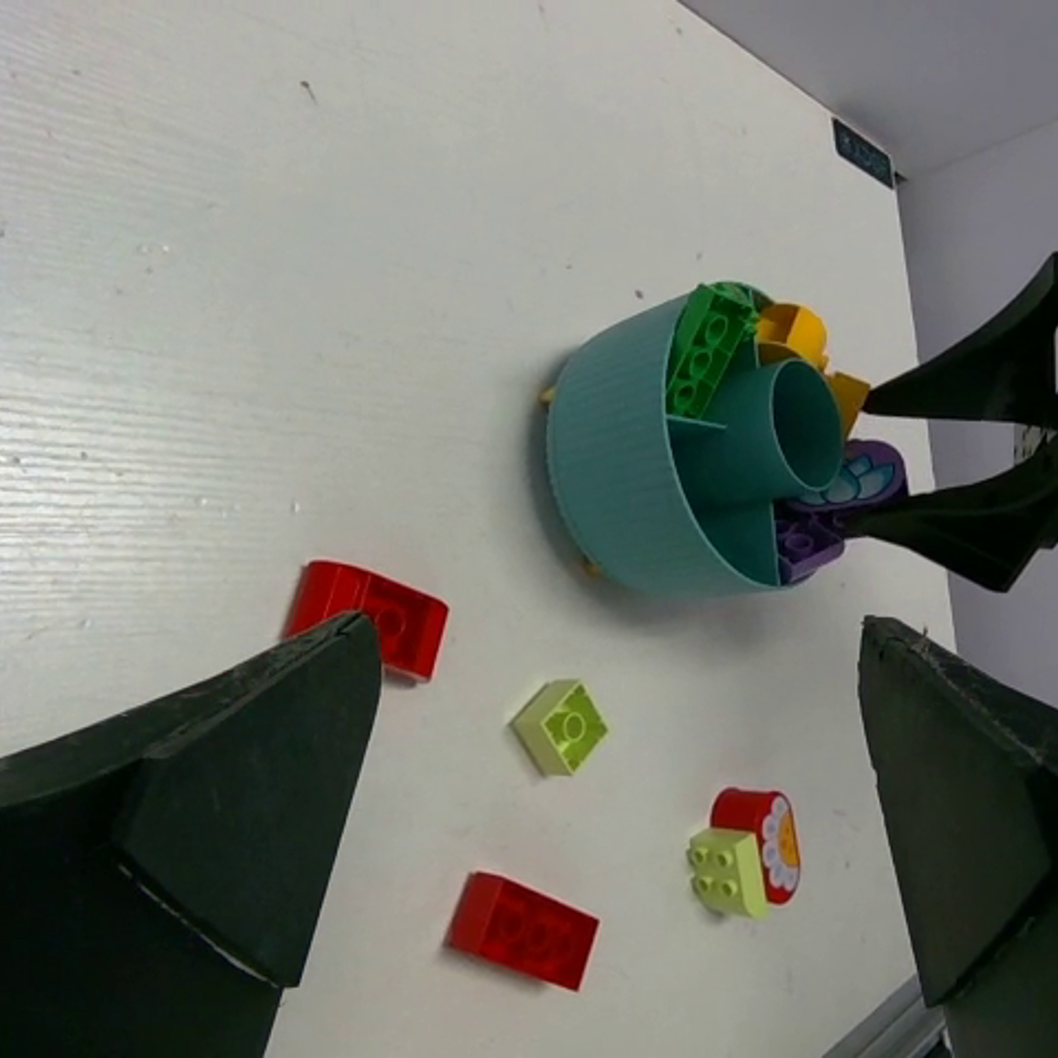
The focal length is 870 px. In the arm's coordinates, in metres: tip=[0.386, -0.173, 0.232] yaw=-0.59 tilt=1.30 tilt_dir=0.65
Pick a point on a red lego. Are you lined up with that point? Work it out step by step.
Red lego: pixel (411, 618)
Spot straight below the gripper: (141, 695)
Gap right in the picture ≈ 0.088 m
Gap up in the picture ≈ 0.035 m
Picture right, in the arm's axes = (cos(yaw), sin(yaw)) = (cos(-0.59), sin(-0.59)) = (0.831, -0.556)
Picture up, in the arm's axes = (-sin(yaw), cos(yaw)) = (0.556, 0.831)
Move = gap right · picture right + gap up · picture up = 0.088 · (0.831, -0.556) + 0.035 · (0.556, 0.831) = (0.093, -0.020) m
New position = tip + move = (0.386, -0.173) + (0.093, -0.020) = (0.479, -0.193) m
Distance to move = √(0.093² + (-0.020)²) = 0.095 m
Lined up (within 0.02 m)? 0.095 ≥ 0.02, so no
